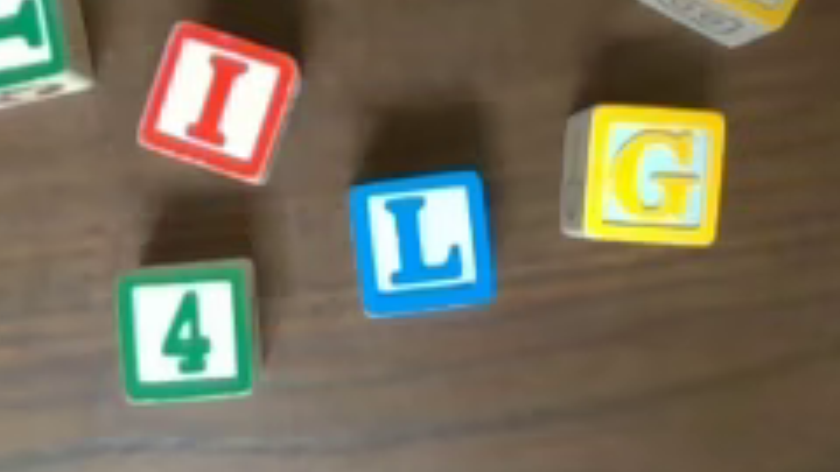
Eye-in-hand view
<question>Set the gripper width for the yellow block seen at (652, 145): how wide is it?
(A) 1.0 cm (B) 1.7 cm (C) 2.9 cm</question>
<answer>C</answer>
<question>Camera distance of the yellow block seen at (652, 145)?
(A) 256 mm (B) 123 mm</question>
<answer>A</answer>
